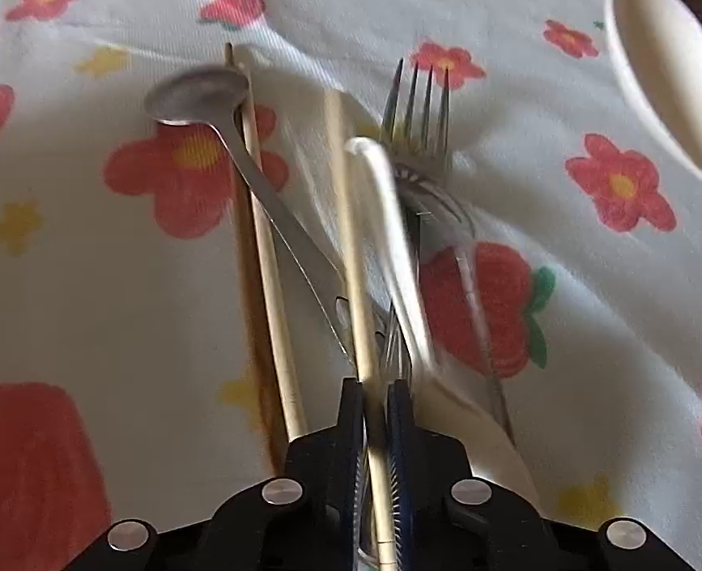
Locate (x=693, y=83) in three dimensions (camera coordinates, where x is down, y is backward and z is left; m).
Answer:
(-0.059, -0.112, -0.100)

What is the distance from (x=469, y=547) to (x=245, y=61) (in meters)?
0.20

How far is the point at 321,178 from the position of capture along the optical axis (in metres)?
0.18

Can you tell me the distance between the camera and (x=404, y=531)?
0.243 ft

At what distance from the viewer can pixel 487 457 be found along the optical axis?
12.5cm

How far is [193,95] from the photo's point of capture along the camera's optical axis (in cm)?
18.8

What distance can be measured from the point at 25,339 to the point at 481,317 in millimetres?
151

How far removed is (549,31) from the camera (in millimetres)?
246

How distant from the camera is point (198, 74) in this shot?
19.5cm

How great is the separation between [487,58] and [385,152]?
0.340ft

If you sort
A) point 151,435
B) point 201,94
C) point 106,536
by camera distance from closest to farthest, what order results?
point 106,536 < point 151,435 < point 201,94

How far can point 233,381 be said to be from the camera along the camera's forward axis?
0.462ft

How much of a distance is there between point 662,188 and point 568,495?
151mm

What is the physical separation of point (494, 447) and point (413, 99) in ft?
0.48

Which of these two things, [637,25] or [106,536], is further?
[637,25]

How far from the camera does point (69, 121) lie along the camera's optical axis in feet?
0.59

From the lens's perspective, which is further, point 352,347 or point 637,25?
point 352,347

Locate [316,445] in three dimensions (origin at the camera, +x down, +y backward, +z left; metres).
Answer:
(0.032, -0.095, 0.007)

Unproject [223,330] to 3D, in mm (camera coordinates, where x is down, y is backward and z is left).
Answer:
(14, -148, 39)

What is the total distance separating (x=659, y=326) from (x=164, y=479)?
0.585 feet

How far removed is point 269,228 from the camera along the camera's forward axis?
0.540 feet

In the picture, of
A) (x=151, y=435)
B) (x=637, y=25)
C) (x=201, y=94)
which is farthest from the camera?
(x=201, y=94)

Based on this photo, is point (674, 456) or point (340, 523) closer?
point (340, 523)
